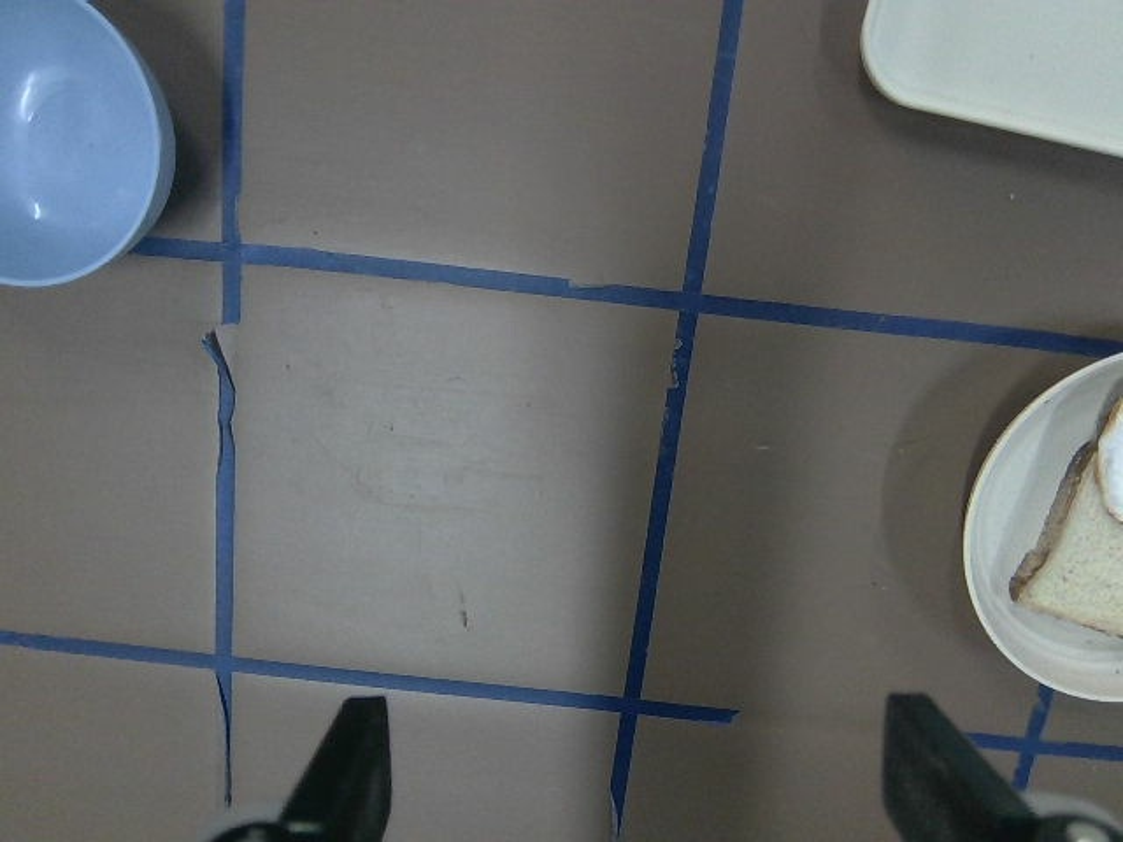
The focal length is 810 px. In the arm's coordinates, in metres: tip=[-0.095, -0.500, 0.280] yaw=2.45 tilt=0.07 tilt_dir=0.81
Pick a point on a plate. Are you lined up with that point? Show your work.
Plate: at (1074, 658)
Going straight down, the gripper lands at: (594, 433)
Gap right in the picture ~ 0.268 m
Gap up in the picture ~ -0.136 m
Picture right, in the arm's axes = (cos(yaw), sin(yaw)) = (cos(2.45), sin(2.45)) = (-0.770, 0.638)
Picture up, in the arm's axes = (-sin(yaw), cos(yaw)) = (-0.638, -0.770)
Move = gap right * picture right + gap up * picture up = 0.268 * (-0.770, 0.638) + (-0.136) * (-0.638, -0.770) = (-0.120, 0.276) m
Target = tip + move = (-0.095, -0.500) + (-0.120, 0.276) = (-0.215, -0.224) m
Distance to move = sqrt((-0.120)**2 + 0.276**2) = 0.301 m
Lined up (within 0.02 m)? 0.301 >= 0.02, so no
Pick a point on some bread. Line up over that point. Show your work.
Bread: at (1071, 577)
Going straight down, the gripper lands at: (594, 433)
Gap right in the picture ~ 0.256 m
Gap up in the picture ~ -0.084 m
Picture right, in the arm's axes = (cos(yaw), sin(yaw)) = (cos(2.45), sin(2.45)) = (-0.770, 0.638)
Picture up, in the arm's axes = (-sin(yaw), cos(yaw)) = (-0.638, -0.770)
Move = gap right * picture right + gap up * picture up = 0.256 * (-0.770, 0.638) + (-0.084) * (-0.638, -0.770) = (-0.144, 0.228) m
Target = tip + move = (-0.095, -0.500) + (-0.144, 0.228) = (-0.239, -0.272) m
Distance to move = sqrt((-0.144)**2 + 0.228**2) = 0.270 m
Already lined up (within 0.02 m)? 0.270 >= 0.02, so no
